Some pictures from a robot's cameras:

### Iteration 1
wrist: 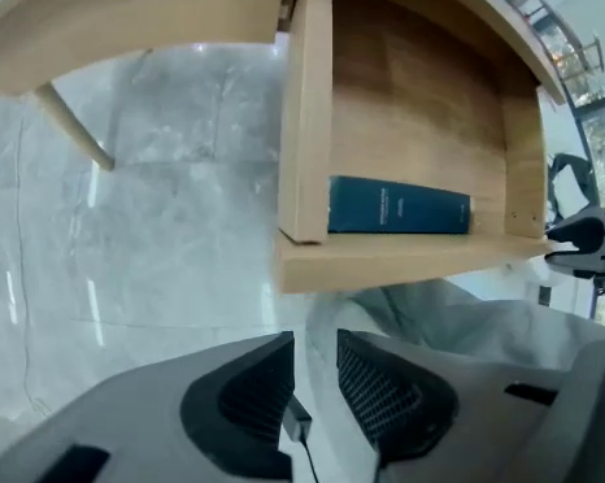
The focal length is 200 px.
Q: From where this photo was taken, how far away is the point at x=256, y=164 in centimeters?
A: 45.0 cm
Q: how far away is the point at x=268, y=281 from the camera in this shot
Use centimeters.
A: 45.6 cm
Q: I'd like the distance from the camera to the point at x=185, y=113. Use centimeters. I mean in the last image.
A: 40.6 cm
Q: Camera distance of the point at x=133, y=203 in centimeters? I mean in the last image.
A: 38.4 cm

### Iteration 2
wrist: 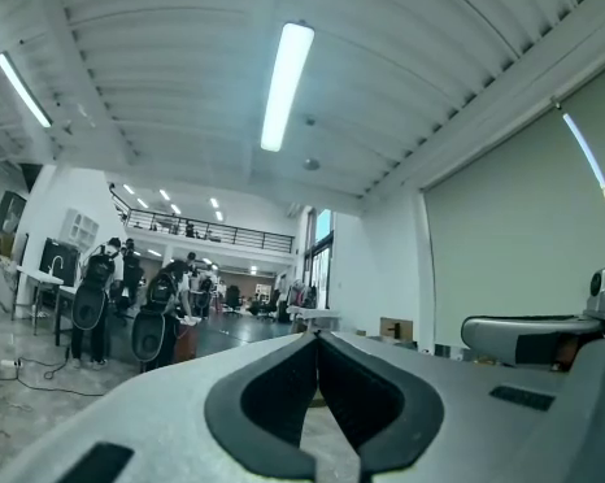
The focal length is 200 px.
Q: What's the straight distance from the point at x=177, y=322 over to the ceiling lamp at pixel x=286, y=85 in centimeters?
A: 217.2 cm
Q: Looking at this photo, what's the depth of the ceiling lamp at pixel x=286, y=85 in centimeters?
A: 111.8 cm
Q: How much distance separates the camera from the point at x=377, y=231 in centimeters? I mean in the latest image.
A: 270.8 cm
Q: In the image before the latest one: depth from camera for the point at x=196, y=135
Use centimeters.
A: 41.6 cm
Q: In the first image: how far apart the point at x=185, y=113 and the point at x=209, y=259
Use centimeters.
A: 37.4 cm
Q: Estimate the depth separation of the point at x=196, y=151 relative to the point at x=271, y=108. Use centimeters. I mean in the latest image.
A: 96.3 cm
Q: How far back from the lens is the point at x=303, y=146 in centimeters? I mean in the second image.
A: 212.9 cm
